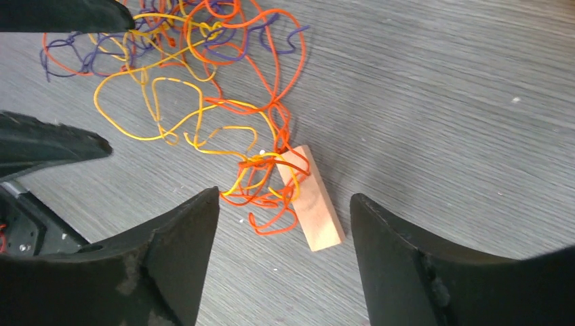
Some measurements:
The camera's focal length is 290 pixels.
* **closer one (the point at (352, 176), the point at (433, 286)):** point at (433, 286)
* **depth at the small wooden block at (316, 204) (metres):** 0.210
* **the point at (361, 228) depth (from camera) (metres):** 0.128
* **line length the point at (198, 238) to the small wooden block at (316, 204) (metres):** 0.108
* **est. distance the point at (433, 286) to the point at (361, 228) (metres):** 0.063
